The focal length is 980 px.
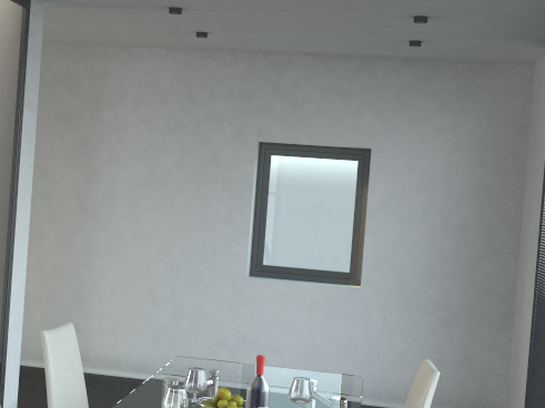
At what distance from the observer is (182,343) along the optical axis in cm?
794

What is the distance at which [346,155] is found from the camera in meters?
7.99

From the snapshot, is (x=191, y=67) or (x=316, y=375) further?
(x=191, y=67)

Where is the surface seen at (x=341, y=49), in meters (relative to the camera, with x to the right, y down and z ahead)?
(0.51, -1.15, 7.42)

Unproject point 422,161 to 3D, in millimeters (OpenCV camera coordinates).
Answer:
(1143, -328, 7729)

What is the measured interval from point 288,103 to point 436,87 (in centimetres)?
114

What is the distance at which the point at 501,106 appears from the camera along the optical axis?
25.2 feet

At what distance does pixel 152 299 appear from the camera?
7.96 metres

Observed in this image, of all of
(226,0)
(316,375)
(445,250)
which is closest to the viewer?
(316,375)

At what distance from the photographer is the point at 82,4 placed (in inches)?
242

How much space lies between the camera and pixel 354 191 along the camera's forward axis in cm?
800

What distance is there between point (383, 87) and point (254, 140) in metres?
1.08

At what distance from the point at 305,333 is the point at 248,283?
60cm

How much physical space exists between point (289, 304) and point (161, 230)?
46.8 inches

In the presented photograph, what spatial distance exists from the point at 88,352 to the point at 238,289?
1.36m

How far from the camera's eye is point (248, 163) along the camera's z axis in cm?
787

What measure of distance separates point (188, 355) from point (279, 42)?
8.55 feet

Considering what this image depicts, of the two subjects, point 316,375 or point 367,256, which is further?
point 367,256

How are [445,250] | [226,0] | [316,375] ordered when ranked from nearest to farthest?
[316,375] → [226,0] → [445,250]

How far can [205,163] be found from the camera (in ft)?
25.9

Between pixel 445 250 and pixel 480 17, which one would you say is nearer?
pixel 480 17

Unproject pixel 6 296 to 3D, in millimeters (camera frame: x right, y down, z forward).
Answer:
(-1658, 578, 6007)

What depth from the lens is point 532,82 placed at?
764 cm
